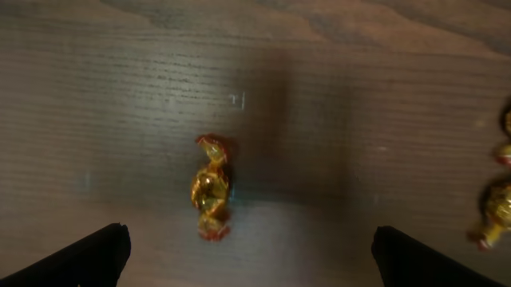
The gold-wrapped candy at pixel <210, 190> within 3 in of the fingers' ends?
yes
